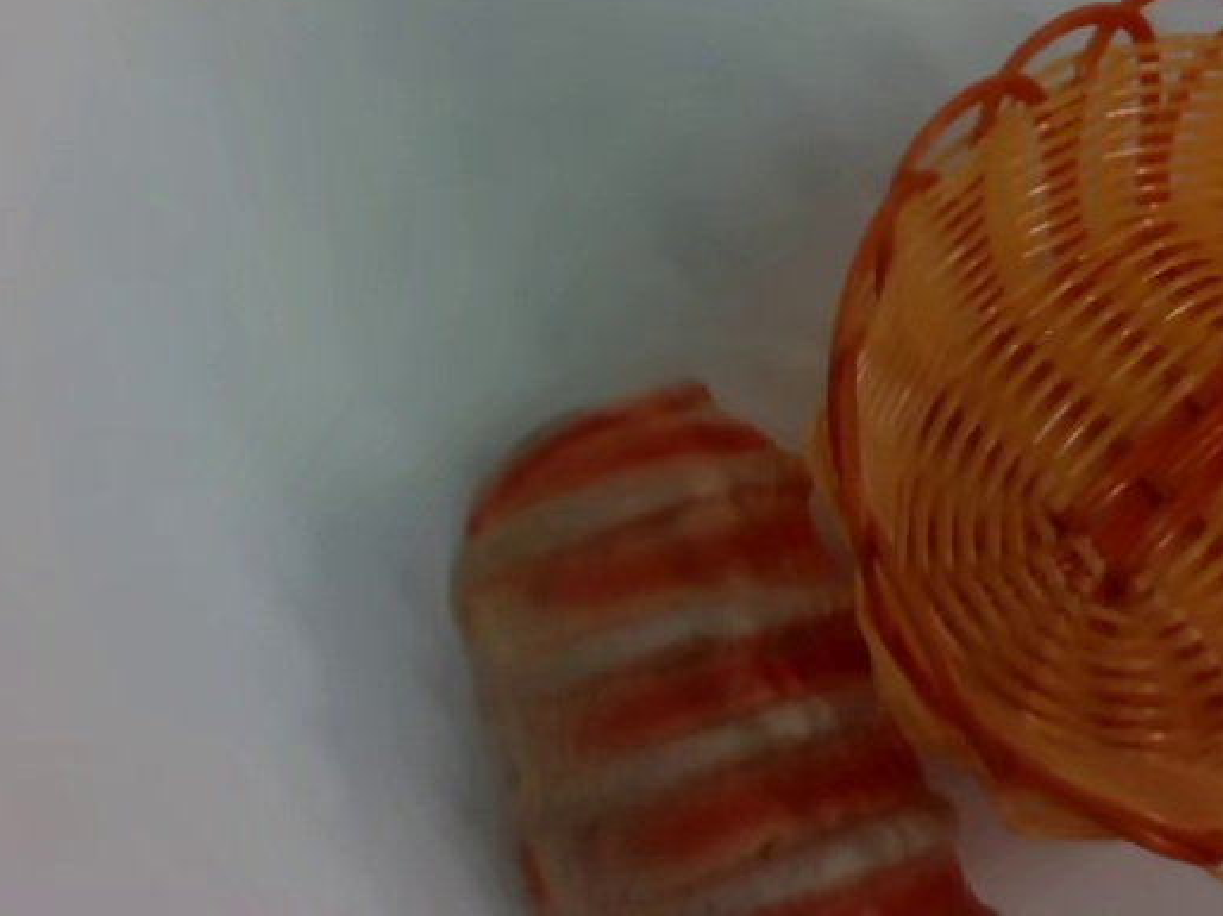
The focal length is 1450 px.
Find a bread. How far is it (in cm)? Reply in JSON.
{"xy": [705, 700], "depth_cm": 19.5}
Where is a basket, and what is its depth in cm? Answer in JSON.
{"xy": [1081, 488], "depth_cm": 23.2}
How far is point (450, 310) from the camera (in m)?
0.25
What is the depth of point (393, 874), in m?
0.21
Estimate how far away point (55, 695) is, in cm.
21.2
